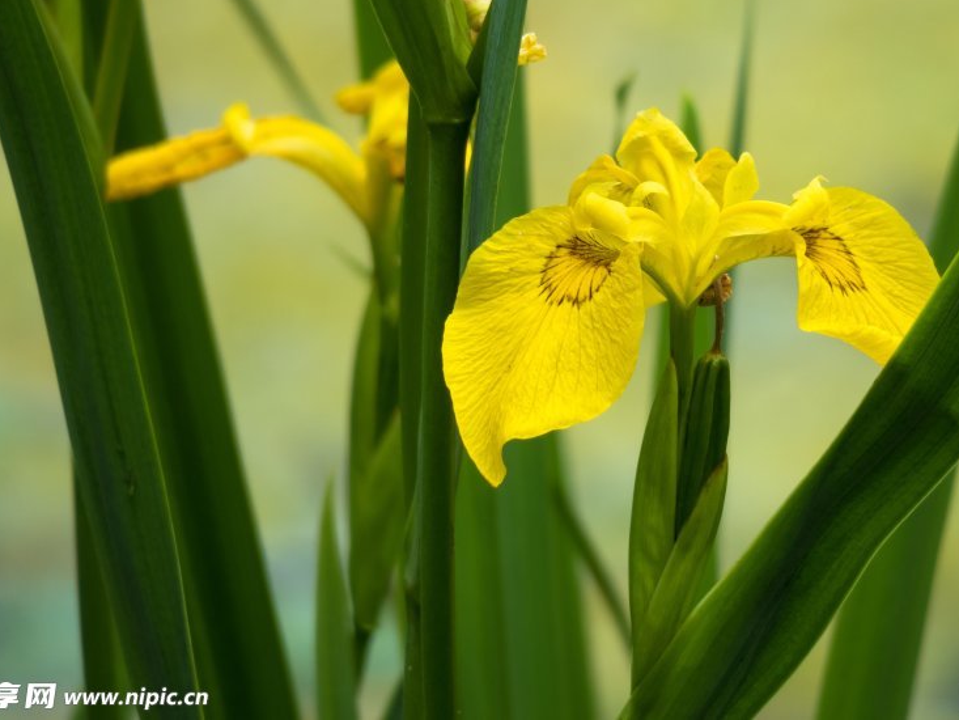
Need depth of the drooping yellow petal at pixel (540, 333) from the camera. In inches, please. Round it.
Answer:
13 in
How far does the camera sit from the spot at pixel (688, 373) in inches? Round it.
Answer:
14 in
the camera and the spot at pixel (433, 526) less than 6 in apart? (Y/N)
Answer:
N
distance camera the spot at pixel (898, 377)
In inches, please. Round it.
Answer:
13 in
